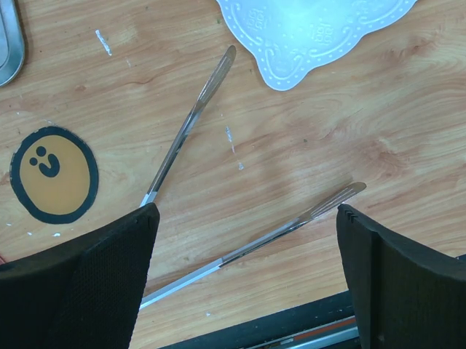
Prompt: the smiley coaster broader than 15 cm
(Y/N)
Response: N.

